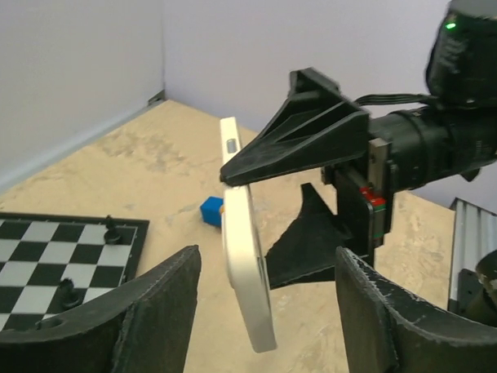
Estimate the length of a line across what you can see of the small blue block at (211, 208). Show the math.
True span ≈ 4.6 cm
Opposite edges: (210, 225), (212, 196)
Span in the image = √((212 − 210)² + (225 − 196)²) = 29 px
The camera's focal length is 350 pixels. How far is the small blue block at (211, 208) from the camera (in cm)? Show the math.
Distance = focal length × true span / span in the image = 350 × 4.6 / 29 = 55.5 cm
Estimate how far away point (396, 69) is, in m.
0.634
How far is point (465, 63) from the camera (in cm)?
20.7
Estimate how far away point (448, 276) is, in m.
0.579
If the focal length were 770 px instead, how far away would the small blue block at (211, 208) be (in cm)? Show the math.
Distance = focal length × true span / span in the image = 770 × 4.6 / 29 = 122.1 cm
